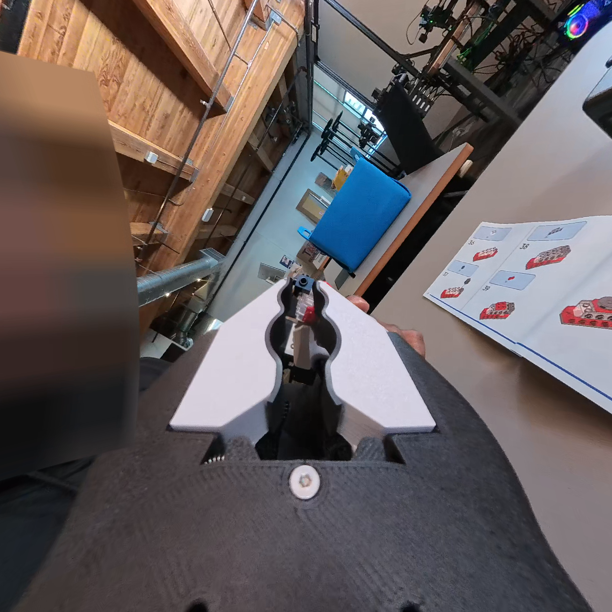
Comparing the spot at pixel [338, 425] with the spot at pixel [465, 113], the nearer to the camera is the spot at pixel [338, 425].
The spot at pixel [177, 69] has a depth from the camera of 3.12 m.
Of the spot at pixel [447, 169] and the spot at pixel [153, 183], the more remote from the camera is the spot at pixel [153, 183].
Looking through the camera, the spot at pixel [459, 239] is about 0.40 m away.
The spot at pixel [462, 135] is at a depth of 3.49 m.
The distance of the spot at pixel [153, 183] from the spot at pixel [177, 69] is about 1.49 m.
